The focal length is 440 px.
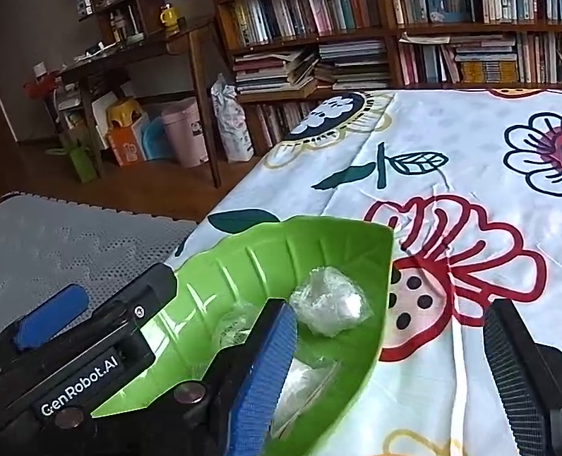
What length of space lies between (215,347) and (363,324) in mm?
111

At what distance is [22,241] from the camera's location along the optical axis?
4.510 feet

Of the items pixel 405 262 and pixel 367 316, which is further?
pixel 405 262

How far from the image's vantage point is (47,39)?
9.755 feet

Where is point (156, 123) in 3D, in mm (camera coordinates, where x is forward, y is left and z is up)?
(2526, 780, 604)

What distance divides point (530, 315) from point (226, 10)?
1.959m

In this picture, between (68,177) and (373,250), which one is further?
(68,177)

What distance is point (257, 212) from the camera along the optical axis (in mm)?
423

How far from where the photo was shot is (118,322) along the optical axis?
0.483 feet

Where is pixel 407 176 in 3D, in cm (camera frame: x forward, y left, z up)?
(39.1, -11.7, 4.8)

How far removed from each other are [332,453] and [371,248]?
0.445ft

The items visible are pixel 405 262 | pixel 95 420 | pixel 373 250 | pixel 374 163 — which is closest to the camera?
pixel 95 420

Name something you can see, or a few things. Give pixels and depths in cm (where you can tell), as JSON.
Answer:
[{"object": "crumpled clear wad", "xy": [330, 301]}, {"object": "bowl", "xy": [263, 255], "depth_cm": 33.0}]

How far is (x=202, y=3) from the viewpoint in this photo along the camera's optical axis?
6.743 feet

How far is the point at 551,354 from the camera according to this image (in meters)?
0.080

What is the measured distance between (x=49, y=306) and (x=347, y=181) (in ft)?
0.950

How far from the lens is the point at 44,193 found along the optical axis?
9.235 ft

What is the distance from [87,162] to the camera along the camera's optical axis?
8.864 feet
